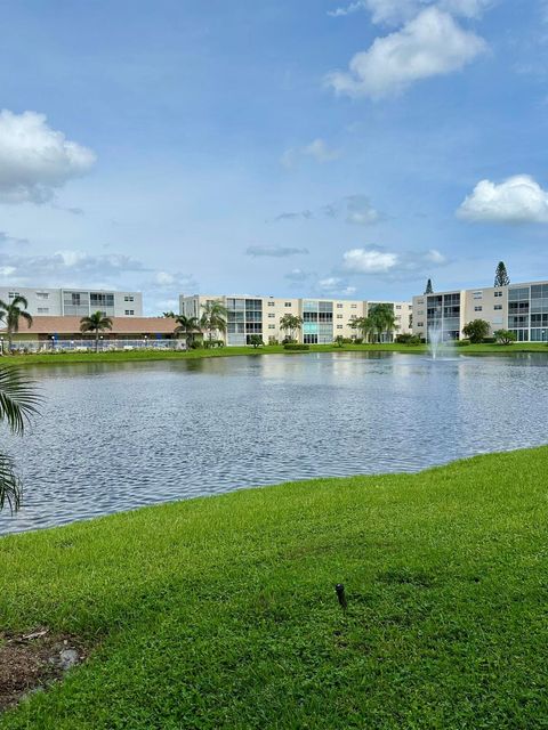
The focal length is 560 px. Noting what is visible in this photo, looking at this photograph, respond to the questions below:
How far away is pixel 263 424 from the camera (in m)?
21.6

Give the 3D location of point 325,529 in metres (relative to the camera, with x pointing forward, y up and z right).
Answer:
(7.70, -2.29, 0.72)

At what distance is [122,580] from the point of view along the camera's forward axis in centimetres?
615

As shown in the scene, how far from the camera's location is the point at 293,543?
7.14m

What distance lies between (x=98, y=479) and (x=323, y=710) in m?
11.0

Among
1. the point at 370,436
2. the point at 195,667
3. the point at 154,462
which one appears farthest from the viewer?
the point at 370,436

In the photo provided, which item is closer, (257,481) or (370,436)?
(257,481)

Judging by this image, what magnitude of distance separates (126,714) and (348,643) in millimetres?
1817

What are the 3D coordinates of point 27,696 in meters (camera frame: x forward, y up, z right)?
(4.22, -2.52, -1.87)

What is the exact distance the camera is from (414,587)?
18.2ft

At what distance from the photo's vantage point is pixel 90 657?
4.67m

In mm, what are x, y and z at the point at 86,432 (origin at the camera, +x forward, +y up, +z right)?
(20859, -2549, -7047)

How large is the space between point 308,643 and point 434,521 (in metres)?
3.67

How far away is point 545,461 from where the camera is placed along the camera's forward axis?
11914 mm

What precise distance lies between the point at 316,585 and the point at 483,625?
1628 mm

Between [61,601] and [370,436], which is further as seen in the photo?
[370,436]

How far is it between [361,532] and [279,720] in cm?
382

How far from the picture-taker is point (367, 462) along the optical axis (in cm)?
1477

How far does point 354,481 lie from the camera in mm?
11328

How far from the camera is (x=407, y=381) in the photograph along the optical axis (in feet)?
130

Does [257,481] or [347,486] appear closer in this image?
[347,486]

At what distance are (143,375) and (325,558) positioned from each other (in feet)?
148

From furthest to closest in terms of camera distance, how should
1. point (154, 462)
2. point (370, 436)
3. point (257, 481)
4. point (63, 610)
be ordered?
point (370, 436) → point (154, 462) → point (257, 481) → point (63, 610)
